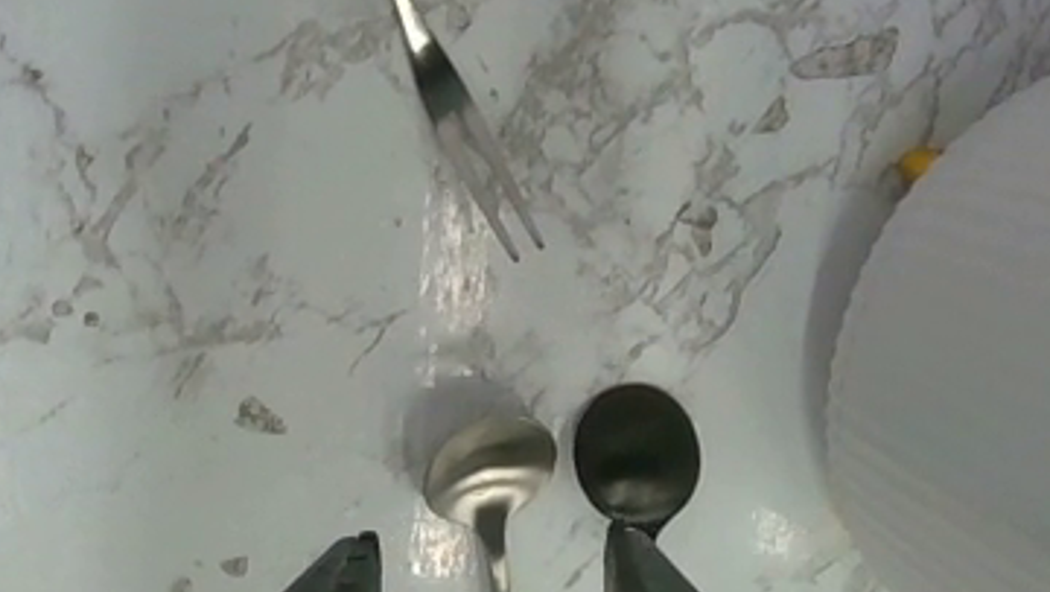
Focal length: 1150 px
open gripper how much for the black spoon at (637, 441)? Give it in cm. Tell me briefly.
The real-world width of the black spoon at (637, 441) is close to 3.1cm.
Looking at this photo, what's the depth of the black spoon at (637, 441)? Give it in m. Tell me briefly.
The depth of the black spoon at (637, 441) is 0.258m.
